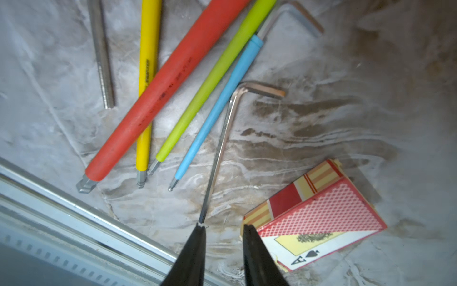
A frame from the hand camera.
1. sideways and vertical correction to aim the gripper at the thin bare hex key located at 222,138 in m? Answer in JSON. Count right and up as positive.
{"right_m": 0.00, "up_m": 0.04}
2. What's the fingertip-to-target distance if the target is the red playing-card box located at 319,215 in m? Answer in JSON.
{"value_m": 0.07}
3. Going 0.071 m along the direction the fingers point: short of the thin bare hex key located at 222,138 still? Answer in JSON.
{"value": false}
